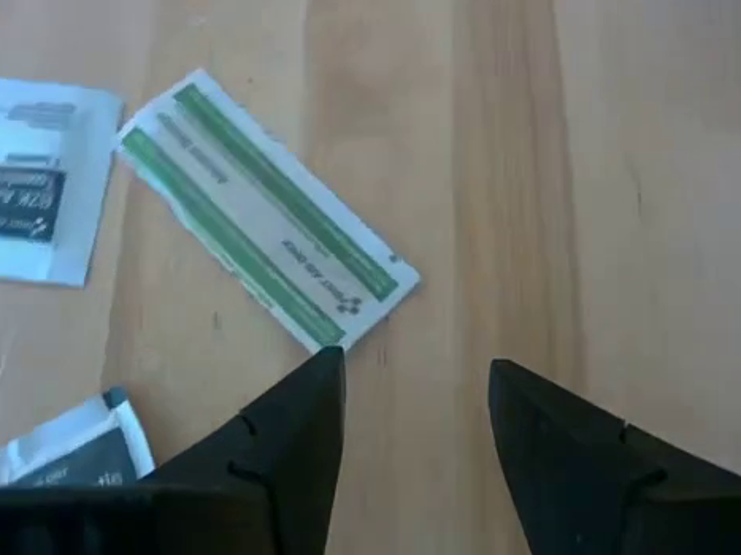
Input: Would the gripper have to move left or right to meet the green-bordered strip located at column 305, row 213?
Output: left
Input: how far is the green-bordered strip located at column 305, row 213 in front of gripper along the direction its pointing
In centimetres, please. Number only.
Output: 4.3
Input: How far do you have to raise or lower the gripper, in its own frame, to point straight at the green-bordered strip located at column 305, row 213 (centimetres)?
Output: up 2.7
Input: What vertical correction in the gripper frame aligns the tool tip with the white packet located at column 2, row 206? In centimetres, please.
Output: up 2.9
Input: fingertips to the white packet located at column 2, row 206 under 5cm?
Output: nope
